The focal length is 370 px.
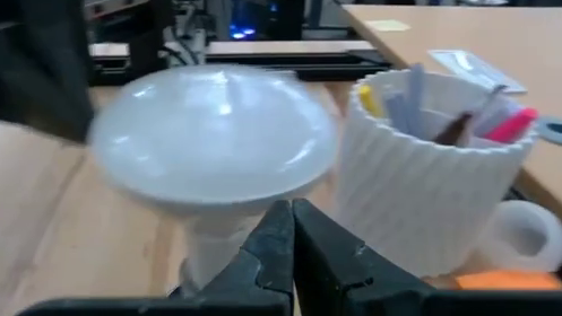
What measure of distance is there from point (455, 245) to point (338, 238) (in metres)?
0.215

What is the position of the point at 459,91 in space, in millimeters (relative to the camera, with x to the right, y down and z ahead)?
(136, -51, 289)

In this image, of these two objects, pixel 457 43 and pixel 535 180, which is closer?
pixel 535 180

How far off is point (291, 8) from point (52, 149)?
2.192 m

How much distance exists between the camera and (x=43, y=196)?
328mm

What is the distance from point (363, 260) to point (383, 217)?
0.196 meters

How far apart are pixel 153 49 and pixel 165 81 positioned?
422mm

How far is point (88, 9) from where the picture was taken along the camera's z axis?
0.627ft

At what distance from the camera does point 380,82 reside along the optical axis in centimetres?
29.1

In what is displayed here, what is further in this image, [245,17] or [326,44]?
[245,17]

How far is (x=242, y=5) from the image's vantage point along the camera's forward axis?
7.304 ft

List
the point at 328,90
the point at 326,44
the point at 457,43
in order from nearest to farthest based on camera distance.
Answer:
the point at 328,90 < the point at 326,44 < the point at 457,43

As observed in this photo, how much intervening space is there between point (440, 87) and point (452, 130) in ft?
0.228

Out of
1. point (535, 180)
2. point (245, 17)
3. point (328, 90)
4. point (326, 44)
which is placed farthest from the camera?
point (245, 17)

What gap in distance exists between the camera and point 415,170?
225mm

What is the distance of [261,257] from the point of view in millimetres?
69

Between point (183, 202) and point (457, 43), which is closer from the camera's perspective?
point (183, 202)

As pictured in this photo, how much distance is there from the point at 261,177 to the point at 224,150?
0.016 meters

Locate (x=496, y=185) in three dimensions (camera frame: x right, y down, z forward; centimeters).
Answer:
(13.1, 1.7, 23.2)

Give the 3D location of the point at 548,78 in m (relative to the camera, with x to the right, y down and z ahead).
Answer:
(0.452, -0.135, 0.646)

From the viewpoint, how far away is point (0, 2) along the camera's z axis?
15.4 cm

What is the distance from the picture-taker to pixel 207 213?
0.108 meters

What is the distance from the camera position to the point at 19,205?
316mm
